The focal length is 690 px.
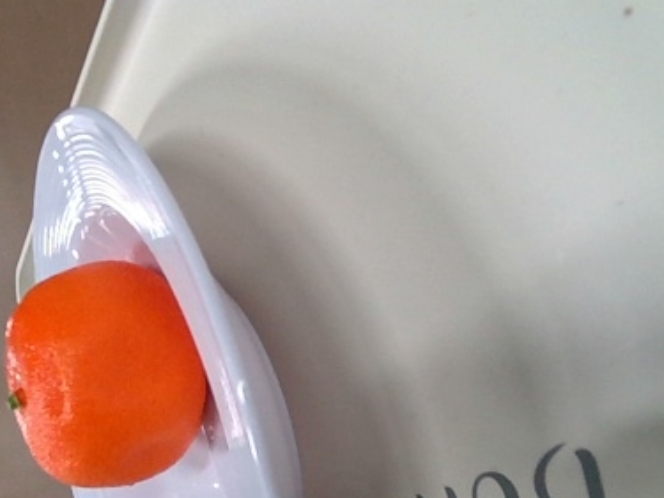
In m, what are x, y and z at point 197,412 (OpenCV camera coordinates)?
(-0.041, 0.050, 0.205)

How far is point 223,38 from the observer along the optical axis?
0.203m

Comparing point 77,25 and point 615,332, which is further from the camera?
point 77,25

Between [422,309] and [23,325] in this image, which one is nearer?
[422,309]

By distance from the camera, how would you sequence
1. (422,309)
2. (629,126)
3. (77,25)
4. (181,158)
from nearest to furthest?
1. (629,126)
2. (422,309)
3. (181,158)
4. (77,25)

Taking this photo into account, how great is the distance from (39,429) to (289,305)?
0.082 metres

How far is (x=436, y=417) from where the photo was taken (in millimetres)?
162

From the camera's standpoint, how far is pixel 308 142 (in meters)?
0.181

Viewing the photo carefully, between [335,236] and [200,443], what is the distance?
97 millimetres

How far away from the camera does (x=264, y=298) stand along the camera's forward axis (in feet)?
0.689

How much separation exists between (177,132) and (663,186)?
162 mm

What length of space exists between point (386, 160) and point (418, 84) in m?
0.019

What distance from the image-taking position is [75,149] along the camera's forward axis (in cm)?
20.2

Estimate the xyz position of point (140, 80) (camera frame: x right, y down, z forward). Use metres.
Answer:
(-0.068, -0.060, 0.247)

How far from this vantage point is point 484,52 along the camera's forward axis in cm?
13.7

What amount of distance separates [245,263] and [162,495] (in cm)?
10.5

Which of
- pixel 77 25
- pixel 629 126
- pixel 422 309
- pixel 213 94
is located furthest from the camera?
pixel 77 25

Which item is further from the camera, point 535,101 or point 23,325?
point 23,325

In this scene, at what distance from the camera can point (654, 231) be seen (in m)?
0.117

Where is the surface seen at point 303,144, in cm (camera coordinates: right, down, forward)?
(-0.8, -2.7, 18.3)

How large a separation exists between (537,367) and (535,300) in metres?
0.014

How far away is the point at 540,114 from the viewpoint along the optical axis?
129 mm

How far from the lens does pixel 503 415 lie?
146 millimetres
